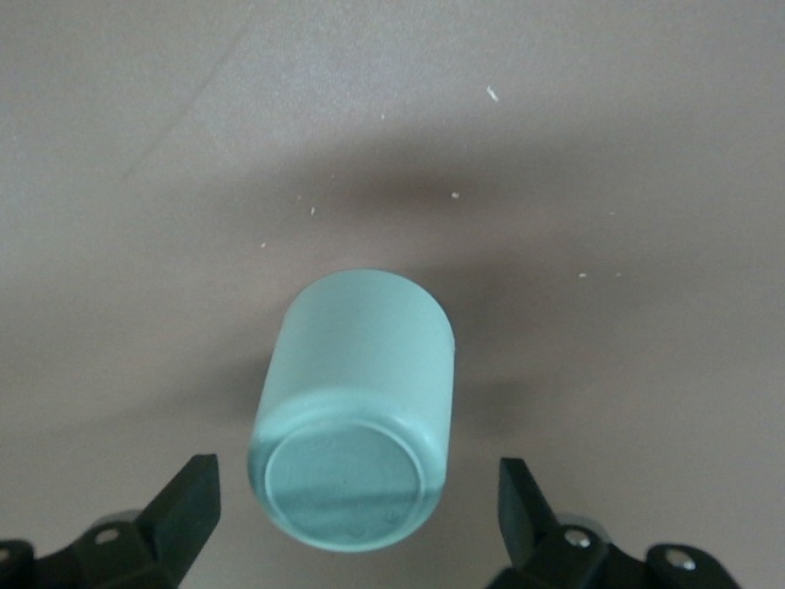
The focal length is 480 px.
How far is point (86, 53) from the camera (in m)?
0.17
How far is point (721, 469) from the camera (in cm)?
22.6
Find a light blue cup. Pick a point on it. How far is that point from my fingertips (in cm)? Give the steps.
Where the fingertips would meet: pixel (364, 469), depth ≈ 16.4 cm
Light blue cup: pixel (347, 454), depth ≈ 12.4 cm
Forward = object depth - fingertip depth = 12.4 - 16.4 = -4.0 cm
Right of the fingertips ≈ -0.2 cm
Down from the fingertips ≈ -1.9 cm
Total distance = √(forward² + right² + down²) = √((-4.0)² + (-0.2)² + (-1.9)²) = 4.4 cm
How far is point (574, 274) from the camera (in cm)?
19.4
